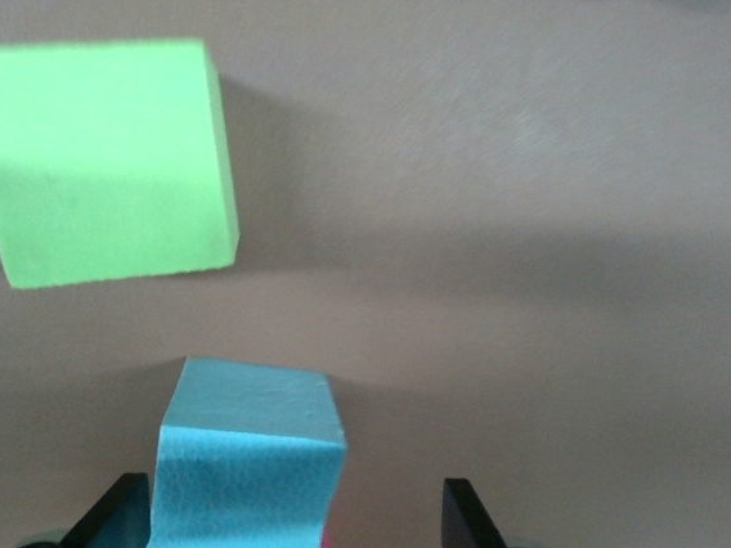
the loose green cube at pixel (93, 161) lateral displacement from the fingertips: 4.9 cm left
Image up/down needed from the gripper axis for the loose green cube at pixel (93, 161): up
